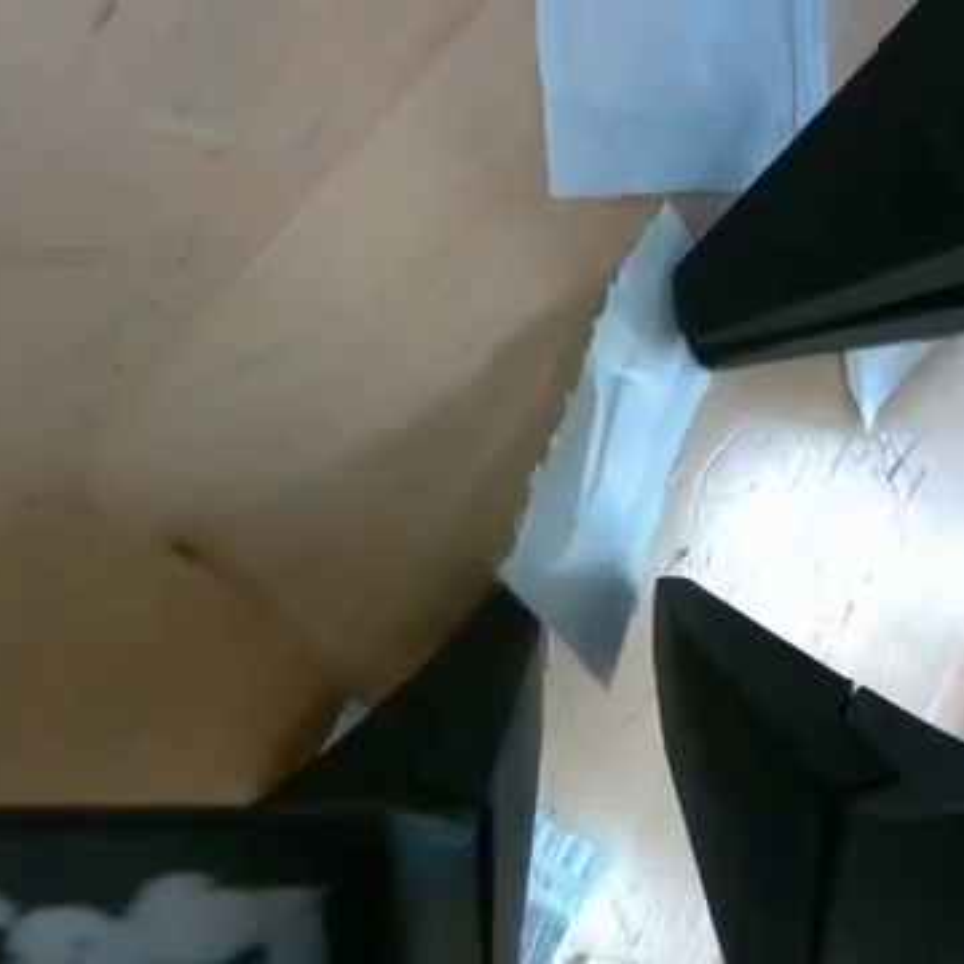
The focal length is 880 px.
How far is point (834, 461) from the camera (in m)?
0.148
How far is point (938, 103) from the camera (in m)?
0.093
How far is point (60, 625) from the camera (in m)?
0.072
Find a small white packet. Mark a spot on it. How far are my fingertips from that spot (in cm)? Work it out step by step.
Where the fingertips would meet: pixel (617, 628), depth ≈ 10.9 cm
Small white packet: pixel (598, 486), depth ≈ 11.2 cm
Forward = object depth − fingertip depth = 11.2 − 10.9 = 0.3 cm
Right of the fingertips ≈ -0.2 cm
Down from the fingertips ≈ -1.8 cm
Straight-line distance = √(forward² + right² + down²) = √(0.3² + (-0.2)² + (-1.8)²) = 1.8 cm
